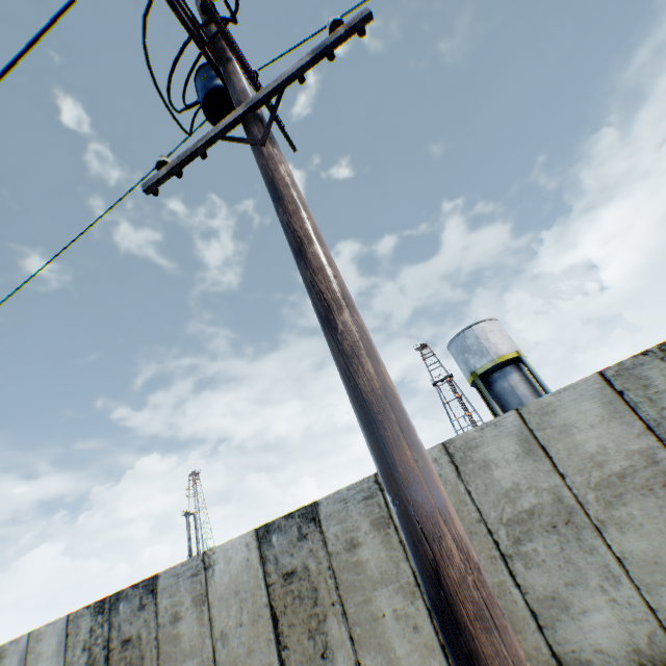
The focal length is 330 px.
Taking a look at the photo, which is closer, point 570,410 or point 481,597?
point 481,597

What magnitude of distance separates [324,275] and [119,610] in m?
8.55

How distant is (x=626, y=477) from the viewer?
4207 mm

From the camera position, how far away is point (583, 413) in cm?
464

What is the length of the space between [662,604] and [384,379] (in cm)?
496

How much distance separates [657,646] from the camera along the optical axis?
359 cm

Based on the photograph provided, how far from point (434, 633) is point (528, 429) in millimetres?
3008

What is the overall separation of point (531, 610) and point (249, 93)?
6.54 meters

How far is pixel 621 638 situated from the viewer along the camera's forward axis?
12.2ft

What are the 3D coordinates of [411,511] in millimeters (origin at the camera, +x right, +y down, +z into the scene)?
(275, 625, 1167)

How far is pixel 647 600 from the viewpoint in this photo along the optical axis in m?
3.74

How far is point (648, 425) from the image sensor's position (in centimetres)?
431

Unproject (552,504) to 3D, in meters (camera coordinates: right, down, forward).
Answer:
(2.90, 2.27, 4.41)

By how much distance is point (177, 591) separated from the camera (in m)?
6.18

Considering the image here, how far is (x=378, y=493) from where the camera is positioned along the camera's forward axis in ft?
17.6

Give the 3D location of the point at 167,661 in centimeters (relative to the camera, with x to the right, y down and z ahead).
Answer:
(-287, 567, 575)

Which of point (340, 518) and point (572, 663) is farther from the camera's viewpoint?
point (340, 518)

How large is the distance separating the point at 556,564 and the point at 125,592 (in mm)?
7702

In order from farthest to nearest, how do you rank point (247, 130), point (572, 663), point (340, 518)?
point (340, 518), point (572, 663), point (247, 130)

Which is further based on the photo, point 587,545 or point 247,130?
point 587,545

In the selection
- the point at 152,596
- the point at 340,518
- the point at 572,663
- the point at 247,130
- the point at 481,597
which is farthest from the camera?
the point at 152,596

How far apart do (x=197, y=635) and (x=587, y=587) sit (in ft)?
19.8

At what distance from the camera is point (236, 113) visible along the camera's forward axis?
9.17ft
